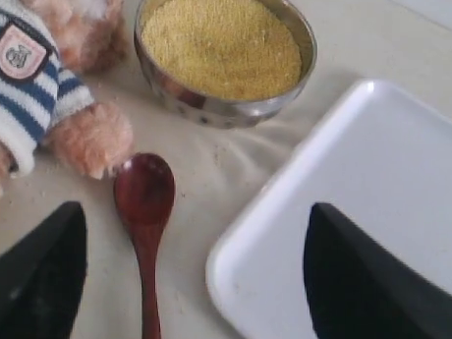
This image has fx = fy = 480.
Would a gripper entering from the left border of the photo reach the spoon at (145, 182) sooner than one entering from the right border?
yes

If the robot was trying to centre the spoon at (145, 182), did its aim overshoot to the right?
yes

